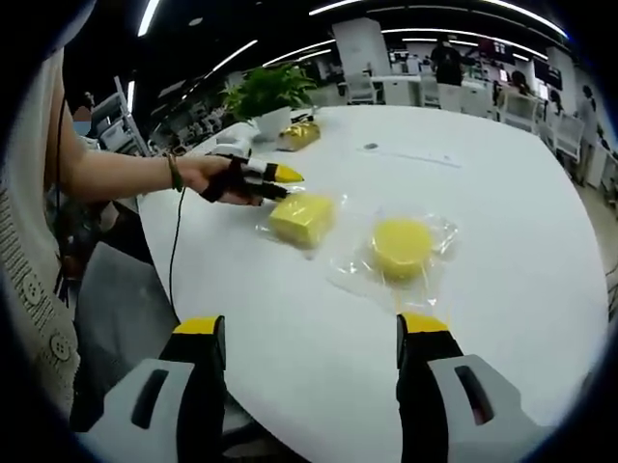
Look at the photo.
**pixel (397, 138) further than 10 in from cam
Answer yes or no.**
Yes

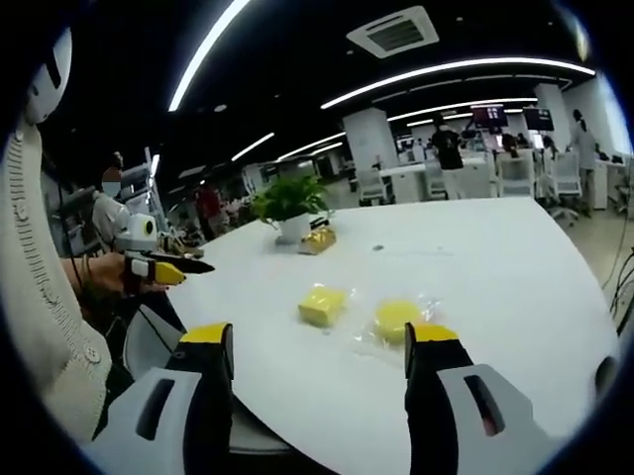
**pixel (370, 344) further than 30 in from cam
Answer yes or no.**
No

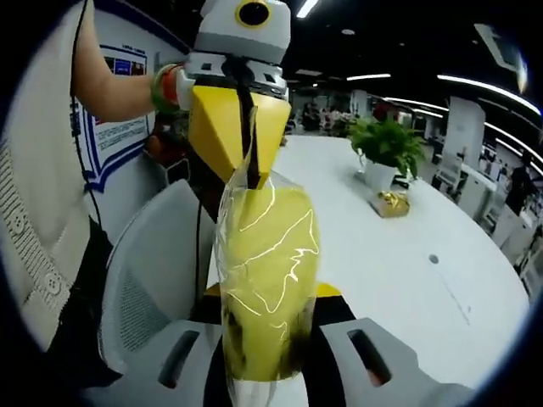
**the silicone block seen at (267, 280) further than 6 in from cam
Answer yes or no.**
No

